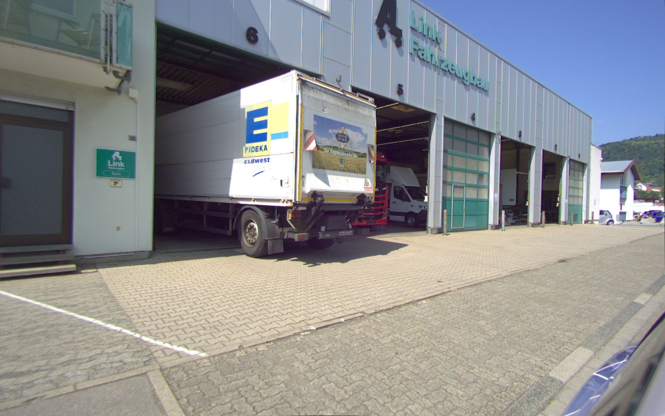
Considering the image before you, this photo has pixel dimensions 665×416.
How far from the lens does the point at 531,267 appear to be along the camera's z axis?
7.86m

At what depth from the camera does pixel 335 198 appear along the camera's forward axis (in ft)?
23.7

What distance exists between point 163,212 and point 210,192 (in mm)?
3022

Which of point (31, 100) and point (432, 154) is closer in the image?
point (31, 100)

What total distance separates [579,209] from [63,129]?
106 feet

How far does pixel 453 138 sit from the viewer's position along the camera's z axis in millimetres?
15154

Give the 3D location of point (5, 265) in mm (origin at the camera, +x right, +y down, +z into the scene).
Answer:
(-5252, 967, 5604)

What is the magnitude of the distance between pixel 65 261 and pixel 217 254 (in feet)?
8.73

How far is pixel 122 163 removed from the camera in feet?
21.7

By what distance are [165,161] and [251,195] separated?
14.8ft

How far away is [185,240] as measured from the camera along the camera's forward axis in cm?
975

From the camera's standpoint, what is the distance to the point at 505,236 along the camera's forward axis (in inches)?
552

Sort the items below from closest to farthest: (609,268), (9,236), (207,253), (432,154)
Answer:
(9,236) < (207,253) < (609,268) < (432,154)

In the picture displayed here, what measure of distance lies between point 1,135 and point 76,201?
1444 mm

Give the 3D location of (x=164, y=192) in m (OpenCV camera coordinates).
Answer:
(-4.95, -0.32, 10.42)

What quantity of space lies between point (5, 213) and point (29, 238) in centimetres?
52

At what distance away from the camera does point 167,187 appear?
33.7 feet

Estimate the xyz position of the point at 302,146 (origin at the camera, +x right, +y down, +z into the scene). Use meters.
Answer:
(-0.49, -1.04, 6.51)

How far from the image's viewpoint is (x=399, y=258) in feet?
26.7

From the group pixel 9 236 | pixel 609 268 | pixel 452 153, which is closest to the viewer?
pixel 9 236

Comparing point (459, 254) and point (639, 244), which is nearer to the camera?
point (459, 254)

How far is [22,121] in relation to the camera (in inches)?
229

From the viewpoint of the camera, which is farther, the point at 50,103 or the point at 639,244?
the point at 639,244
